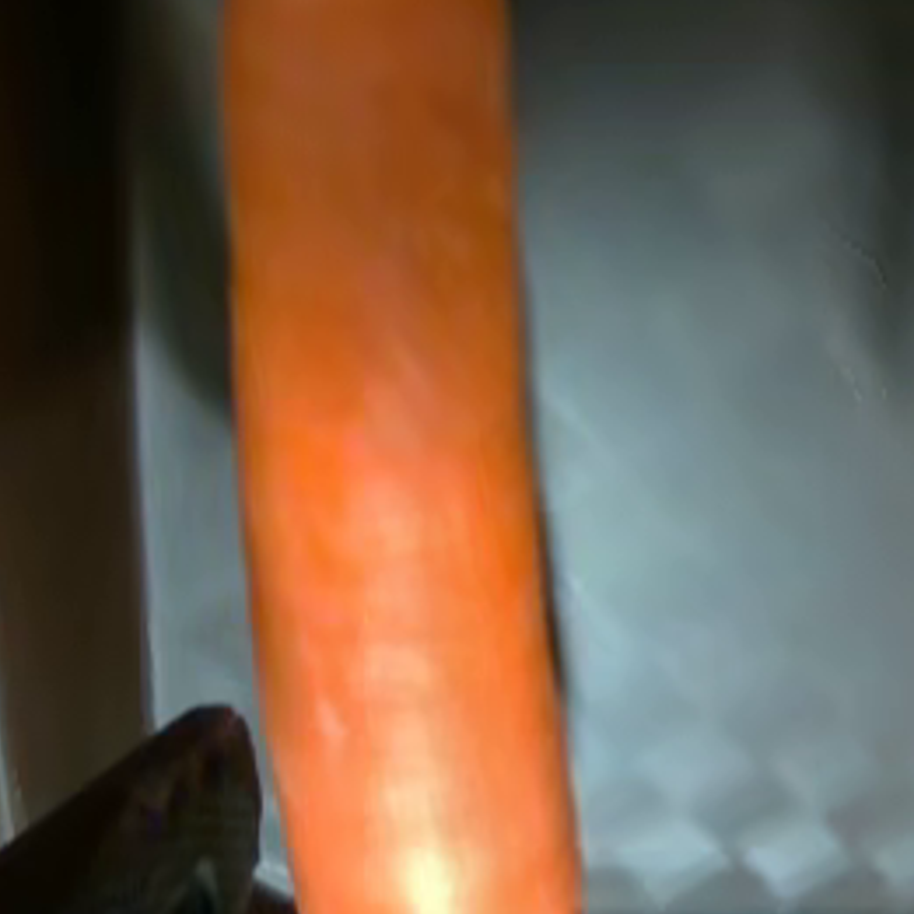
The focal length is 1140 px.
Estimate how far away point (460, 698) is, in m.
0.099
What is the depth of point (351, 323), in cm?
8.6
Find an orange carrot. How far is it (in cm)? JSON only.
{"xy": [414, 726], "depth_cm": 9.9}
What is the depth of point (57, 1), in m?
0.090
